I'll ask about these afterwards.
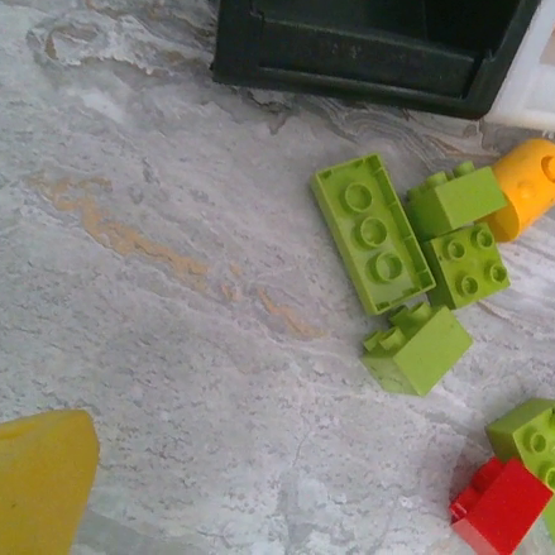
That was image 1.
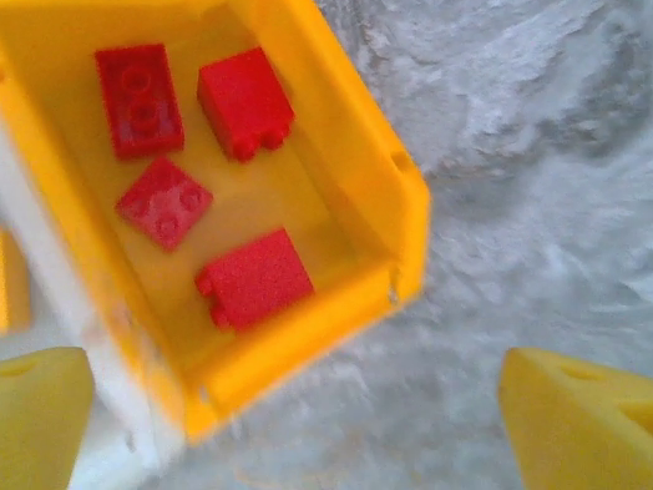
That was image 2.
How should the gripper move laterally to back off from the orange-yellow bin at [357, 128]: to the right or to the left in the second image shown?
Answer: Left
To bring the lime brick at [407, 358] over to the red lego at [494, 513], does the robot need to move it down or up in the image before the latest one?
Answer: Down
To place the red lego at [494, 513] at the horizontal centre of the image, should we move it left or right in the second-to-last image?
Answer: Left
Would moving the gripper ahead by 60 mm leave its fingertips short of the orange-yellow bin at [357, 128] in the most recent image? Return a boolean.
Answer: True
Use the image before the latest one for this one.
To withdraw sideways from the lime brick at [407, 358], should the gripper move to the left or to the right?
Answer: Left
